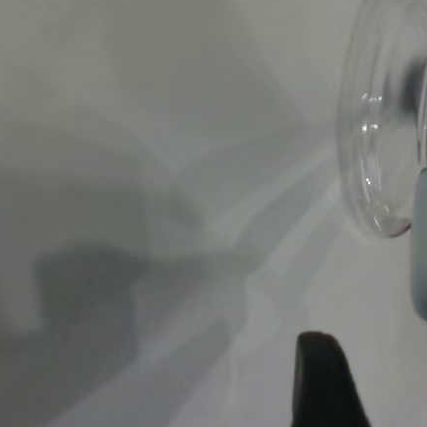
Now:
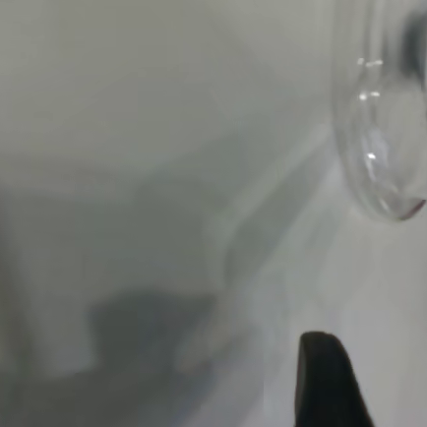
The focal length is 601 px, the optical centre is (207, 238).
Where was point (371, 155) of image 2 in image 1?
[367, 181]
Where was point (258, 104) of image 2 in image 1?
[273, 123]
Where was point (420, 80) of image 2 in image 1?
[415, 117]
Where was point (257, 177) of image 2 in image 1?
[267, 185]
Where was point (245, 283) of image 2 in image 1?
[249, 276]
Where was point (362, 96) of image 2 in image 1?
[363, 128]
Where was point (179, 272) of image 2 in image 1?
[196, 256]
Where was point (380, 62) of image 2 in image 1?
[381, 99]
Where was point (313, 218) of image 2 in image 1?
[311, 228]
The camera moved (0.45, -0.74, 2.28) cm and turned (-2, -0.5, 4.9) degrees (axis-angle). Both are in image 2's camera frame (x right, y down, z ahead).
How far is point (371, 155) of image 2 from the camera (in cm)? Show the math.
Match in image 1: (367, 181)
Lens distortion: small
With the camera's turn undone = (367, 181) rotated by (2, 0.5, -4.9) degrees = (367, 146)
Parallax in y = 146 - 155 = -9 px, too small to triangulate
Depth ≈ 20.0 cm
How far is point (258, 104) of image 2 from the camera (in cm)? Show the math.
Match in image 1: (273, 123)
Lens distortion: small
With the camera's turn undone = (273, 123) rotated by (2, 0.5, -4.9) degrees = (268, 95)
Parallax in x = 268 - 258 = 10 px
Pixels from centre = 268 - 207 = 61 px
Depth = (focal length × move right - pixels from centre × move ahead) / parallax = (601 × 0.45 - 61 × 2.28) / 10 = (270.45 - 139.08) / 10 = 131.37 / 10 = 13.1 cm
